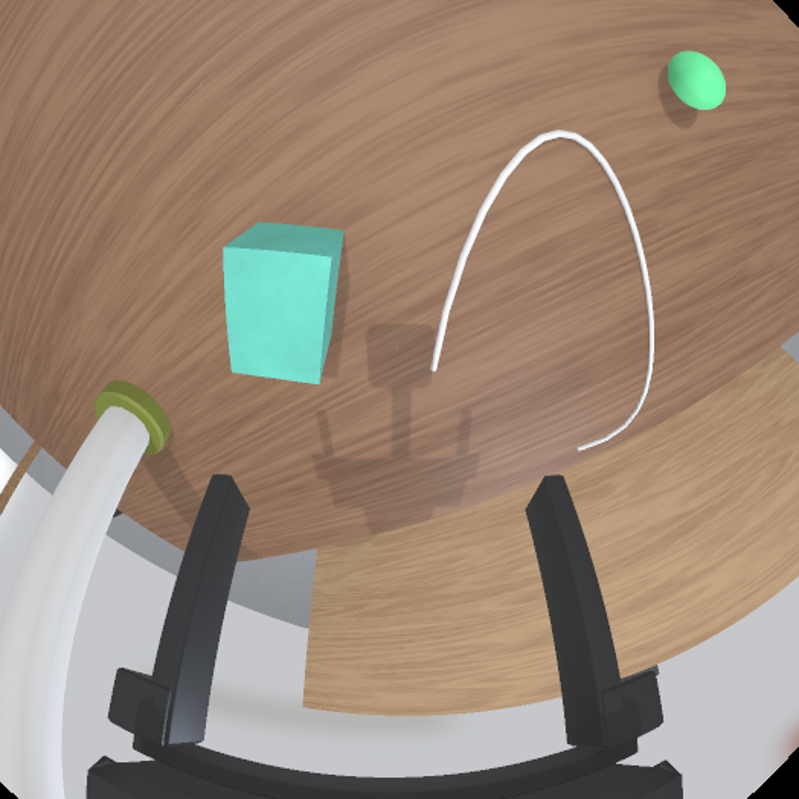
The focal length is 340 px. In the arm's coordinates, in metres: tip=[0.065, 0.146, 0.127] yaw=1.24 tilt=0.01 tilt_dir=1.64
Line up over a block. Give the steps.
Block: at (281, 299)
Going straight down, the gripper lands at: (385, 306)
Gap right in the image ≈ -0.052 m
Gap up in the image ≈ 0.033 m
Image right, in the arm's axes = (cos(yaw), sin(yaw)) = (cos(1.24), sin(1.24)) = (0.325, 0.946)
Image up, in the arm's axes = (-sin(yaw), cos(yaw)) = (-0.946, 0.325)
Move = gap right × image right + gap up × image up = -0.052 × (0.325, 0.946) + 0.033 × (-0.946, 0.325) = (-0.048, -0.038) m
New position = tip + move = (0.065, 0.146) + (-0.048, -0.038) = (0.017, 0.108) m
Distance to move = √((-0.048)² + (-0.038)²) = 0.061 m
Lined up to begin with (within 0.02 m)? 0.061 ≥ 0.02, so no
